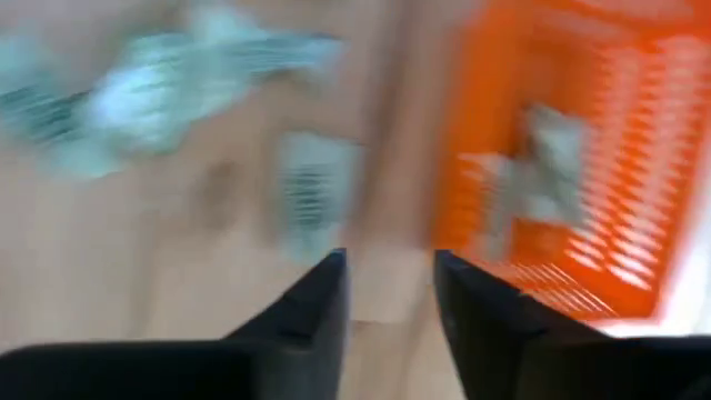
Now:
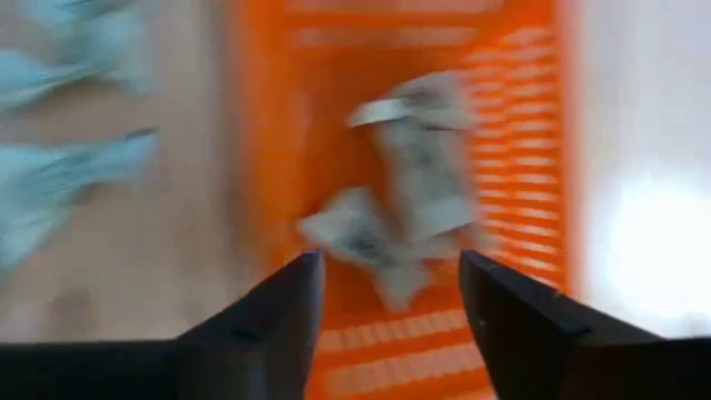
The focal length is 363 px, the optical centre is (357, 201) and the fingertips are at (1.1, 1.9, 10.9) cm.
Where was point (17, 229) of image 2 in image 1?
[208, 91]
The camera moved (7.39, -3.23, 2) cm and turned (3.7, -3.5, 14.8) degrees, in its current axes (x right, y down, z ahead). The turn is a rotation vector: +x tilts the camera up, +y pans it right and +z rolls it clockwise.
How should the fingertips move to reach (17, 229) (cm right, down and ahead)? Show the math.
Same point in image 1: (208, 91)
Lens distortion: small
Corrected for the turn = (208, 91) rotated by (-3.7, 3.5, -14.8) degrees = (216, 155)
Parallax in x = 216 - 17 = 199 px
Pixels from centre = 216 - 357 = -141 px
Depth = (focal length * move right - pixels from centre * move ahead) / parallax = (363 * 7.39 - (-141) * 2) / 199 = (2682.57 - (-282)) / 199 = 2964.57 / 199 = 14.9 cm
Right of the camera: about -14.2 cm
Down from the camera: about 1.2 cm
Offset = (right, down, depth) - fingertips = (-14.2, 1.2, 14.9) - (1.1, 1.9, 10.9) = (-15.3, -0.7, 4.0) cm
Between the fingers? no
